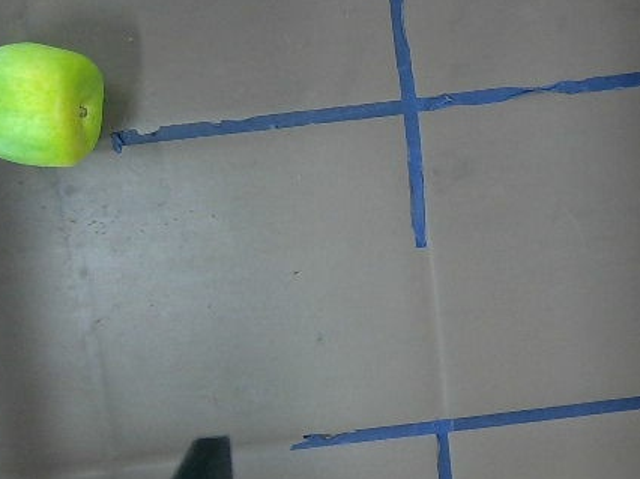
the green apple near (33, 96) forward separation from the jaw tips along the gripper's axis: 0.259m
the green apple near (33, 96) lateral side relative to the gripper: left
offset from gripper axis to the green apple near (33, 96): left 0.222m; up 0.094m
